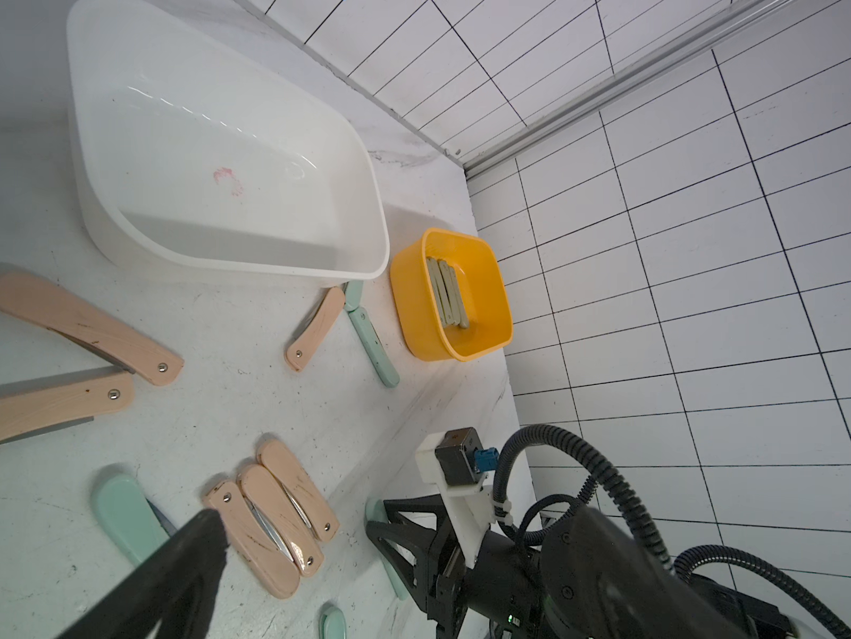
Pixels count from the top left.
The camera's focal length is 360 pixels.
Query: depth from camera for the pink stain seen at <229, 175>
Answer in m.
Result: about 0.313m
Query: The pink stain seen at <229, 175> — left of the gripper or not? Reply YES or NO.
Result: YES
Query: how much up/down does the arm need to go, in the gripper frame, to face the pink stain seen at <229, 175> straight on
Answer in m.
Result: up by 0.053m
